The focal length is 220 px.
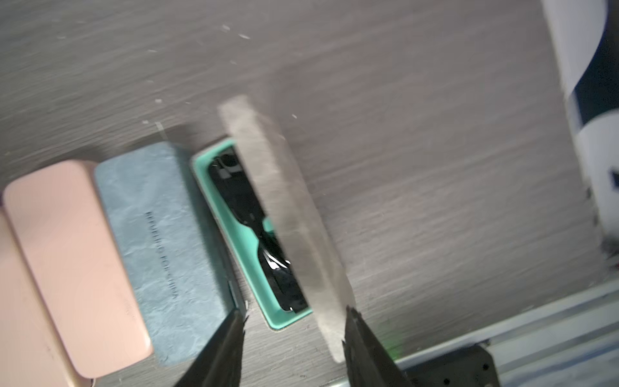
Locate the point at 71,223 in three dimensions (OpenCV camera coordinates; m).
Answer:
(-0.177, 0.021, 0.167)

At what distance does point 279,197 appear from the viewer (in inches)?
4.72

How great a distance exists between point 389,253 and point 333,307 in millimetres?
106

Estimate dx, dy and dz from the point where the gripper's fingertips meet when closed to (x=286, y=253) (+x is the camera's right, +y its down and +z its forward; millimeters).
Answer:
(-8, -20, 25)

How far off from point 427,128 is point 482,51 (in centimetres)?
8.2

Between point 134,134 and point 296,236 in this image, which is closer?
point 296,236

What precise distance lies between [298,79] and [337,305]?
173mm

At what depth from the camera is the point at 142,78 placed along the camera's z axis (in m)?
0.193

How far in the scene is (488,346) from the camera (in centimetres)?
21.1

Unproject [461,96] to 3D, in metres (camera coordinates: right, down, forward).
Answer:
(0.148, -0.085, 0.200)

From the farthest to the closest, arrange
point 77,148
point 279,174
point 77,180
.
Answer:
point 77,148 → point 77,180 → point 279,174

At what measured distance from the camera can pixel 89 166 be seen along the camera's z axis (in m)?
0.170

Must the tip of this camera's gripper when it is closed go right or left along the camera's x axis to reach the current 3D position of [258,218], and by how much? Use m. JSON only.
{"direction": "left", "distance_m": 0.033}

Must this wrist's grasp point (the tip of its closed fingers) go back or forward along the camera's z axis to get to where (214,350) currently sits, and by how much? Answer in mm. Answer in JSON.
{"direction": "back", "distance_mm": 25}

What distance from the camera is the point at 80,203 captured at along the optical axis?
166mm

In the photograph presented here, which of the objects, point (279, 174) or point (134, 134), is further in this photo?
point (134, 134)

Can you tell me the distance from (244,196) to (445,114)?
0.193 m

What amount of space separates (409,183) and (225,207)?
0.166m

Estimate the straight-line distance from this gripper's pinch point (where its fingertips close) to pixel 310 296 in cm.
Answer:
2.7

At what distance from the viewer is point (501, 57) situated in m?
0.199

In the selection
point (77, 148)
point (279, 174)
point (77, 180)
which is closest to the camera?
point (279, 174)

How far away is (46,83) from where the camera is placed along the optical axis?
19.1 cm

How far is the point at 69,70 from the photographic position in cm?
19.1

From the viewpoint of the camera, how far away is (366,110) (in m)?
0.198

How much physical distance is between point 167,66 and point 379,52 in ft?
0.623

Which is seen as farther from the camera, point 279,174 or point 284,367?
point 284,367

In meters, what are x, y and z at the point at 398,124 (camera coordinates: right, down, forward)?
(0.090, -0.060, 0.200)
